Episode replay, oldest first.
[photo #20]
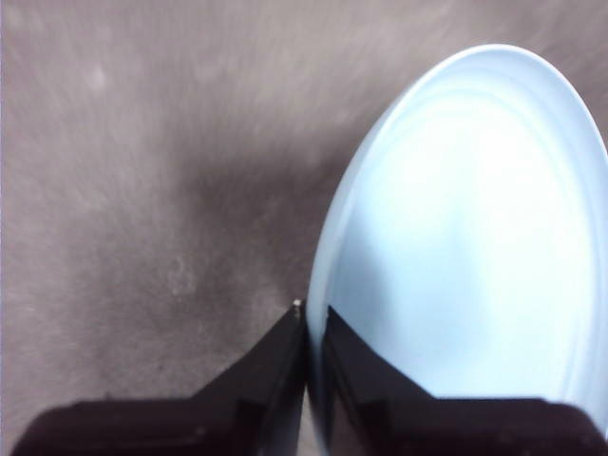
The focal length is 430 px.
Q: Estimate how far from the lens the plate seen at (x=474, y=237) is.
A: Its depth is about 7.4 inches.
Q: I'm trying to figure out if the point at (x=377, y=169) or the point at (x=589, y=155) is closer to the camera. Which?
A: The point at (x=377, y=169), by the look of it.
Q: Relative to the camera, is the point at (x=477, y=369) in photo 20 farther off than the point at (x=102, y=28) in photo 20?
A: no
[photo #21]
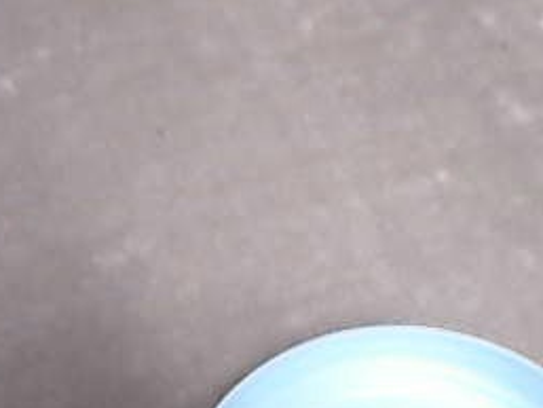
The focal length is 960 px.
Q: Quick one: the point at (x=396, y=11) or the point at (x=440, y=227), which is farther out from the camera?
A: My answer is the point at (x=396, y=11).
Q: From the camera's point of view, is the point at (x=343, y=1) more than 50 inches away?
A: no
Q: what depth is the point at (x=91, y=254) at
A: Somewhere near 19.0 inches.
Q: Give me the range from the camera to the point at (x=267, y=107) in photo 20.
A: The camera is 11.6 inches from the point at (x=267, y=107) in photo 20.
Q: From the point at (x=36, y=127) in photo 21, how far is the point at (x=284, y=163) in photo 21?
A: Just about 5.4 inches.
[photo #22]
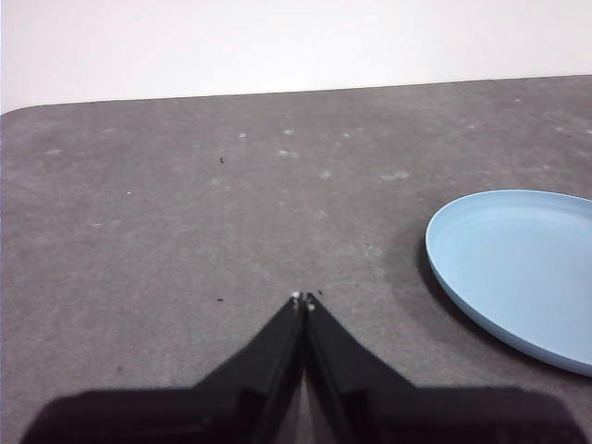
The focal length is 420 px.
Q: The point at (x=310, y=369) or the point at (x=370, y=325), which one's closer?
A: I'd say the point at (x=310, y=369).
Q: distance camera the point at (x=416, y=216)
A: Its depth is about 15.9 inches.
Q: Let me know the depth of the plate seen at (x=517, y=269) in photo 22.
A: It's roughly 12.9 inches from the lens.
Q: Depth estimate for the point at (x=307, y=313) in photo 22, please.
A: 4.5 inches.
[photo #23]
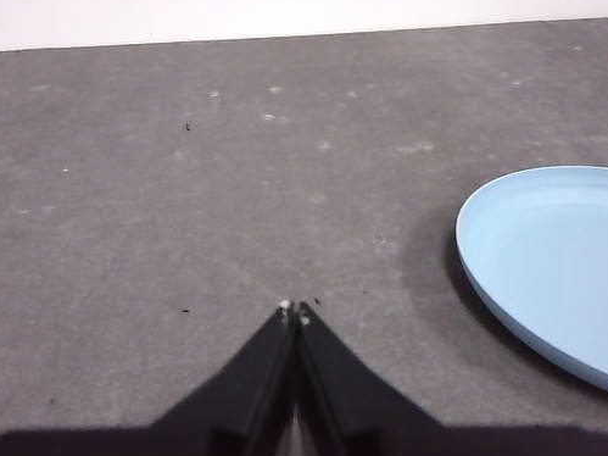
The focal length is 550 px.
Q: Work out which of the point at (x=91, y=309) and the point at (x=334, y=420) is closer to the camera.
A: The point at (x=334, y=420), it seems.
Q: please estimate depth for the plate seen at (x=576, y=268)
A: Somewhere near 13.1 inches.
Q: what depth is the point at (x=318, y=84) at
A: 23.8 inches or so.
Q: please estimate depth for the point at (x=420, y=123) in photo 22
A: 24.5 inches, roughly.
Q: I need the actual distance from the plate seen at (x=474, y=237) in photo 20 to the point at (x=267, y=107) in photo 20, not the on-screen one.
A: Roughly 6.7 inches.
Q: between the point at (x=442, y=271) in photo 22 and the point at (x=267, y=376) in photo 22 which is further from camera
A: The point at (x=442, y=271) in photo 22, it's more distant.
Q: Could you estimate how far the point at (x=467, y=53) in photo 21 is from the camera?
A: Roughly 24.1 inches.
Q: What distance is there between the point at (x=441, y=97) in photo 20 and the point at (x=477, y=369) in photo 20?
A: Estimated: 4.6 inches.
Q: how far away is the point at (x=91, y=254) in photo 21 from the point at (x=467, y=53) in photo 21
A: ~10.9 inches
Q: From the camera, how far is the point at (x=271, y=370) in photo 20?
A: The point at (x=271, y=370) in photo 20 sits about 3.5 inches away.
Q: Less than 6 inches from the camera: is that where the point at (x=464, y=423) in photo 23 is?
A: no
